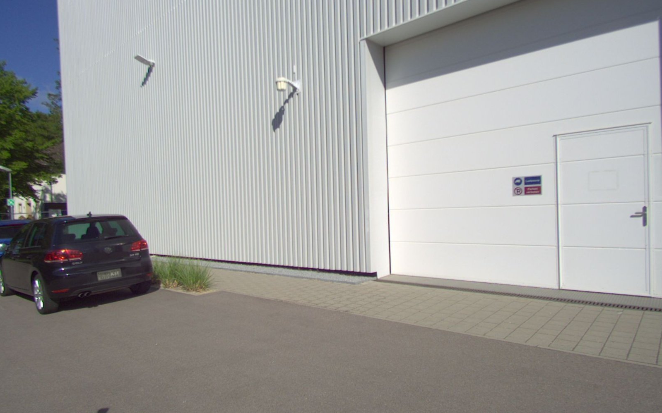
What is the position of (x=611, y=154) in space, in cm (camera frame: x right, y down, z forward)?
(384, -69, 597)

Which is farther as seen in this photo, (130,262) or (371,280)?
(371,280)

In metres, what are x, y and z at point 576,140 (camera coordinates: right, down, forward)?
(3.53, -0.92, 6.24)

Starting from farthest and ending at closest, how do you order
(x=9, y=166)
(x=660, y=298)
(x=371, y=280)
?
(x=9, y=166) > (x=371, y=280) > (x=660, y=298)

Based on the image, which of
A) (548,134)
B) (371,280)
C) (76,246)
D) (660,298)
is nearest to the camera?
(660,298)

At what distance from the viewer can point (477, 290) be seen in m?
6.99

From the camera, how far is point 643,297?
577 centimetres

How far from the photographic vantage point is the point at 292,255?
29.3ft

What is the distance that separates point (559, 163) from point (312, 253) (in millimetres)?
4629

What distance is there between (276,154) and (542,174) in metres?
5.21

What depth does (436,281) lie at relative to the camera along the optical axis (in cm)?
752

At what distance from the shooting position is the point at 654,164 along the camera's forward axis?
566cm

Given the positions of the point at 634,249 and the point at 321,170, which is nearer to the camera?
the point at 634,249

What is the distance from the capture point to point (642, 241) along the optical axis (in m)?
5.78

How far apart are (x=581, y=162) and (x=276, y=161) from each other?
5698mm

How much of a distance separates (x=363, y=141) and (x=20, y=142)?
3117cm

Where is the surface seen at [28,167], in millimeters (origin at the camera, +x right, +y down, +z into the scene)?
(-24122, -3056, 31475)

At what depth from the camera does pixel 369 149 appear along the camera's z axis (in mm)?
7695

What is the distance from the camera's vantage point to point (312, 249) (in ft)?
28.1

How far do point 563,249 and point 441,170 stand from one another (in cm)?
225

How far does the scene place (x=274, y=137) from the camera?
928 centimetres

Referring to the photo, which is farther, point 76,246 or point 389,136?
point 389,136

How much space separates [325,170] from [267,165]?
5.74ft
